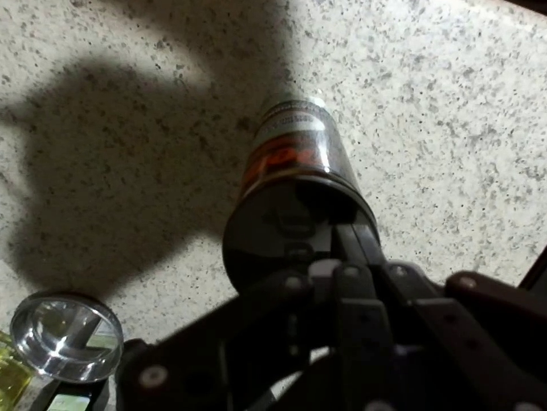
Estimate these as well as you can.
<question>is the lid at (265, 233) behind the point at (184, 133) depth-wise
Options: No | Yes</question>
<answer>No</answer>
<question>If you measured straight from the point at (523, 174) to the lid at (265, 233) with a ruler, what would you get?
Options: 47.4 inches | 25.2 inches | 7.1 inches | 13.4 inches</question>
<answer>13.4 inches</answer>
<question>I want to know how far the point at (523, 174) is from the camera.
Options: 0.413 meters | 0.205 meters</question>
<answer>0.413 meters</answer>
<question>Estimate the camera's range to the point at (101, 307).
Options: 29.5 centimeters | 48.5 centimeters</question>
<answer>48.5 centimeters</answer>
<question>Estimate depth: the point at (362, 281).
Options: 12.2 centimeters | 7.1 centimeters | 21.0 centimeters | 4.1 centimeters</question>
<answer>12.2 centimeters</answer>
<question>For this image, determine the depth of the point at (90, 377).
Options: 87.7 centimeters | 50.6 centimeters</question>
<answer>50.6 centimeters</answer>
